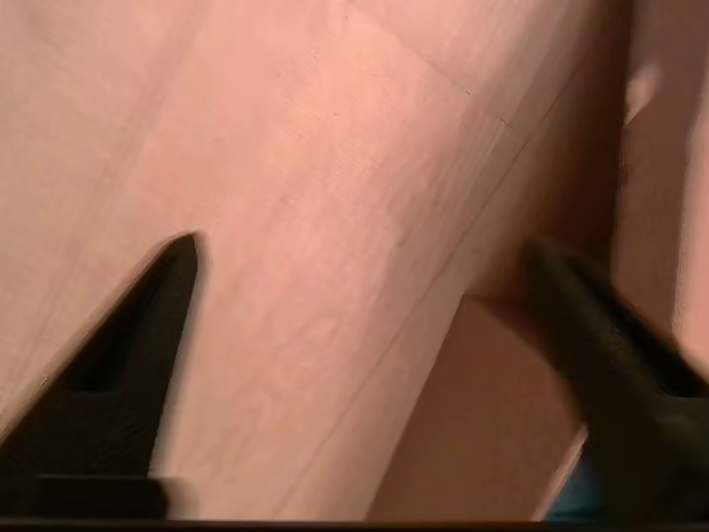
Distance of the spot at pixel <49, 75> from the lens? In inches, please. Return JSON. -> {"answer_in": 9.9}
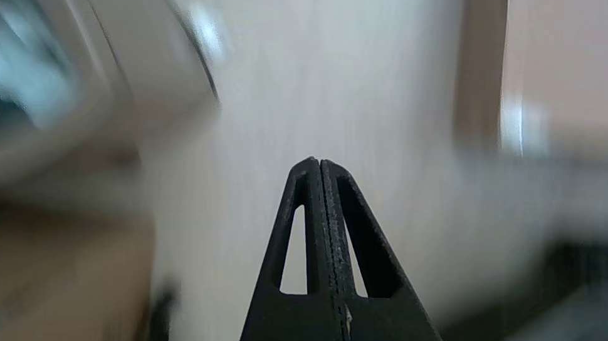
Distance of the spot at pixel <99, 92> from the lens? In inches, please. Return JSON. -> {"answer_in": 12.3}
